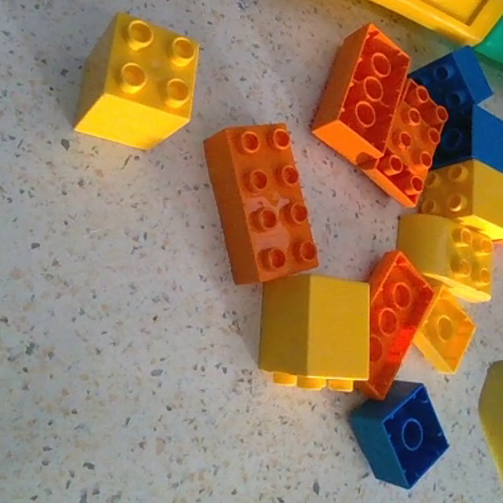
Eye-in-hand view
The gripper is over the square yellow brick at (468, 192) and must go to the yellow lego at (136, 96). Which way across the image should it move, left or right? -> Left
If the right side of the image is trimmed away right up to the gripper, is the square yellow brick at (468, 192) removed? -> Yes
